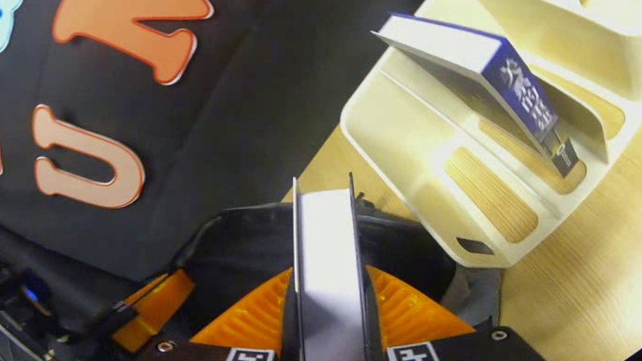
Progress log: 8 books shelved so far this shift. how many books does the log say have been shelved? 8 books
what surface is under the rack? a light wood-look surface
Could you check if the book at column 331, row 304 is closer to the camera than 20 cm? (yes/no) yes
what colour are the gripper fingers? The gripper fingers are orange.
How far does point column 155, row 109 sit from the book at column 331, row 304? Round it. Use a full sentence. As the crow flies, the book at column 331, row 304 to point column 155, row 109 is 54 cm.
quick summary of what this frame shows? A wrist-camera view of a gripper holding a book upright, with a second book in a rack nearby and a dark surface with large letters on it.
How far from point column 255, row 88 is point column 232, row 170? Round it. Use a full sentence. The distance of point column 232, row 170 from point column 255, row 88 is about 23 cm.
